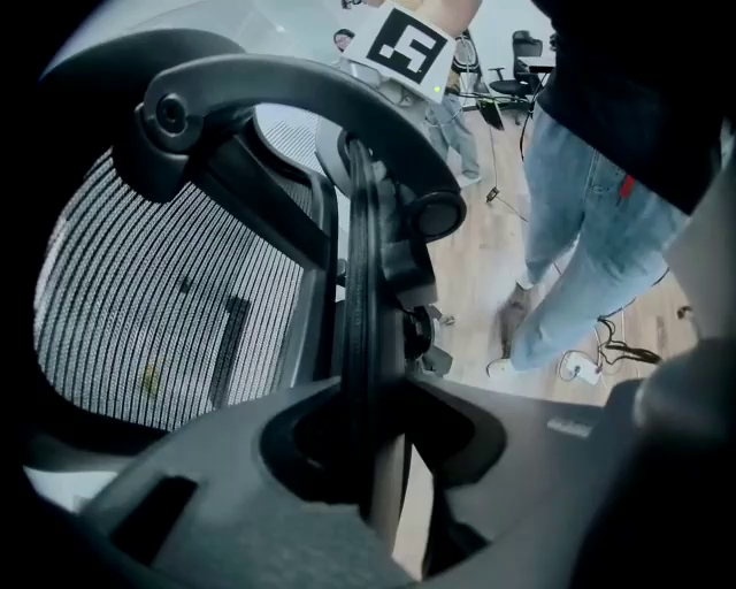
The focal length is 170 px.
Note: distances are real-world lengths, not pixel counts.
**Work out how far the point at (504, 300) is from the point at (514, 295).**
0.073 m

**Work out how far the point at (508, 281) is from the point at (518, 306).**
0.162 m

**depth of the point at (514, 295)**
0.828 m

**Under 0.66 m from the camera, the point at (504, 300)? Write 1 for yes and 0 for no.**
0

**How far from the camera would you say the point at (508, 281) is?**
0.869 m

